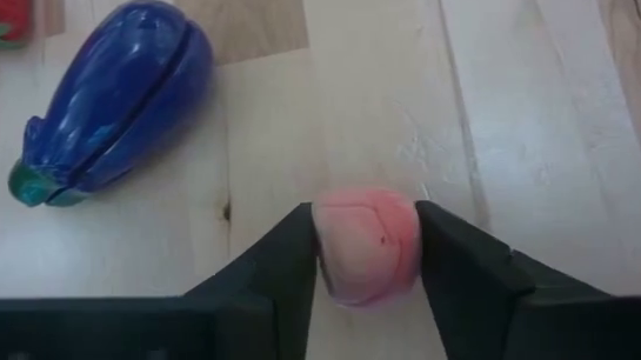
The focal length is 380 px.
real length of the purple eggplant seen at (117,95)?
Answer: Around 6.9 centimetres long.
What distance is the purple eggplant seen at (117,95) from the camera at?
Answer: 9.7 centimetres from the camera.
